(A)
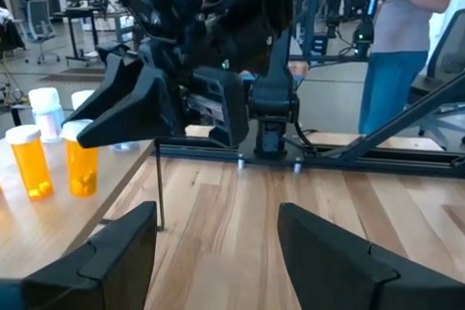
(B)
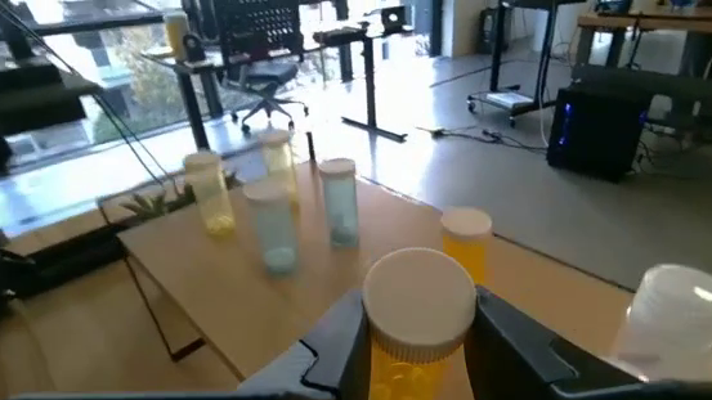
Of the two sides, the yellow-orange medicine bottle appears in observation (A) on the left.
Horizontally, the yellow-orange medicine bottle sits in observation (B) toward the right.
